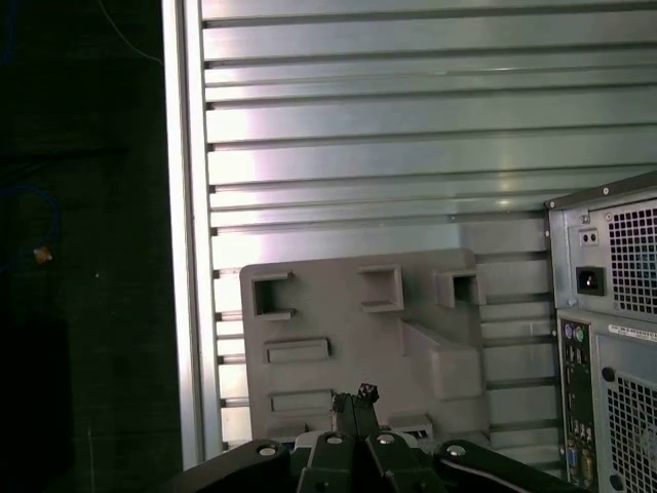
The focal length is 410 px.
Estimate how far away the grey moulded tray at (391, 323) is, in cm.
37.7
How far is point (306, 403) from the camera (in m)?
0.359
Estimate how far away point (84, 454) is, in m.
1.186
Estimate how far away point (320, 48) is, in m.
0.386
